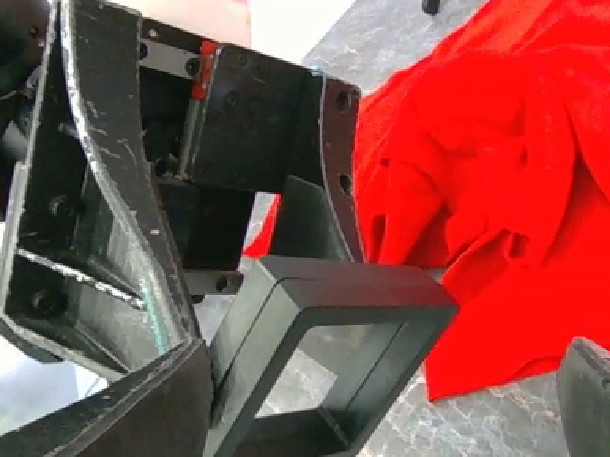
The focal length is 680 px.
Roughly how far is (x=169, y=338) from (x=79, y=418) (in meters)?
0.08

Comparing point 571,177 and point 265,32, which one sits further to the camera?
point 265,32

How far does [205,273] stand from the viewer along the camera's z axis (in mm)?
271

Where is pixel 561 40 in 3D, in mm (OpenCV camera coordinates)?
(166, -122, 430)

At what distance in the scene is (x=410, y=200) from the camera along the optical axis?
411 millimetres

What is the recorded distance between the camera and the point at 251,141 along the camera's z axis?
259mm

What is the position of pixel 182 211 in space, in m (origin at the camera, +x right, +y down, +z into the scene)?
(-0.043, -0.005, 0.251)

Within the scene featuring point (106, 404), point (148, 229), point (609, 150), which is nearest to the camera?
point (106, 404)

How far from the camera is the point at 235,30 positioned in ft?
0.86

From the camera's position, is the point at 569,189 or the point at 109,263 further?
the point at 569,189

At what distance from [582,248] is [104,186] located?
243 mm

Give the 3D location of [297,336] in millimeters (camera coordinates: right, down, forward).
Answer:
(-1, 26, 164)

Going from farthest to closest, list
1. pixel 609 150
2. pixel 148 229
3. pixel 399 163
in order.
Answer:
pixel 399 163, pixel 609 150, pixel 148 229

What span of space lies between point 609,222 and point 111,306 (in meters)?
0.25

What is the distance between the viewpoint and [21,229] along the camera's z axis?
0.690 ft

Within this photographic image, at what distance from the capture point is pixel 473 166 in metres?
0.42

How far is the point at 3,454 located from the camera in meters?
0.09

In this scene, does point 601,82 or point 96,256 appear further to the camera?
point 601,82

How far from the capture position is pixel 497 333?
1.122 feet

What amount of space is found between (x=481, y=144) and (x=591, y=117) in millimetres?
84

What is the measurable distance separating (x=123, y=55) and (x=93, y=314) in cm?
7.5

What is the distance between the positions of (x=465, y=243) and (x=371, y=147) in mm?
160

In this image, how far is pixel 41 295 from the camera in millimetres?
215
